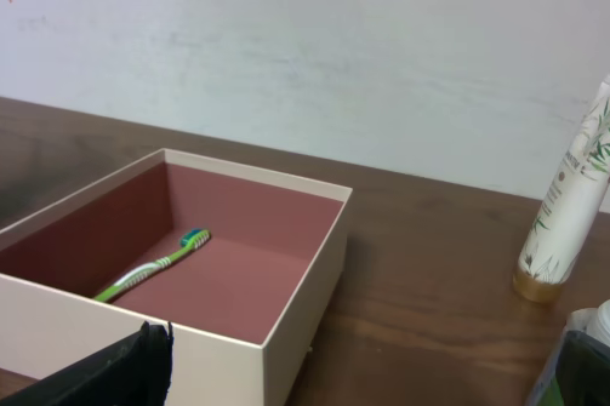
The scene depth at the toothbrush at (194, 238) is 15.4 in.
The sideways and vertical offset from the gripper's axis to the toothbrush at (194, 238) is 6.7 in to the left and 4.3 in down.
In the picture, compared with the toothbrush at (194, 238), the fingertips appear lower.
